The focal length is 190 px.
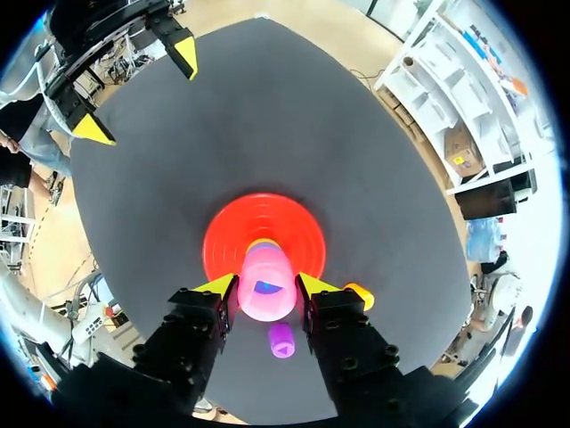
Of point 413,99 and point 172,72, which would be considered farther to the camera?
point 413,99

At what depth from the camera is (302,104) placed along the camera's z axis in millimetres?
300

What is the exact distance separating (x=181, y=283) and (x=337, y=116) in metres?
0.39

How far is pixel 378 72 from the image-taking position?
1183 mm

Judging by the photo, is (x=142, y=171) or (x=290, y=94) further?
(x=290, y=94)

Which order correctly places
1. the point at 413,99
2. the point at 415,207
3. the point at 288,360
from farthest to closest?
the point at 413,99 > the point at 415,207 > the point at 288,360

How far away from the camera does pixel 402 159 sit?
30.3 centimetres

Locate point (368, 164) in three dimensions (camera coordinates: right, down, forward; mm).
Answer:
(165, -77, 295)

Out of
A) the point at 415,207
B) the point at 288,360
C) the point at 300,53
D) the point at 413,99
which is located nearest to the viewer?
the point at 288,360

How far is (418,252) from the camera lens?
0.28 meters

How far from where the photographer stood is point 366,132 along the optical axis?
30.3cm

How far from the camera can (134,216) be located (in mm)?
256

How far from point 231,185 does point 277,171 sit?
7.3 cm

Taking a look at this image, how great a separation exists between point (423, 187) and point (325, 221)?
0.796 feet

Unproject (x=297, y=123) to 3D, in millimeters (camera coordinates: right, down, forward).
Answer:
(39, -143, 294)

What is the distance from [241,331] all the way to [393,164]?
1.293 feet

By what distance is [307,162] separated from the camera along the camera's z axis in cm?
28.7

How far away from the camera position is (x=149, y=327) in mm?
232

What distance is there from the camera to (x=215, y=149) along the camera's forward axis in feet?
0.92

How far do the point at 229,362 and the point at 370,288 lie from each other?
274 mm

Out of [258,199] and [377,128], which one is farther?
[377,128]

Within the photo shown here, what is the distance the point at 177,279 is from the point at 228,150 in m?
0.22

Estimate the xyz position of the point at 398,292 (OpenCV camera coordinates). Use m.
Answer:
(0.234, 0.159, 0.271)
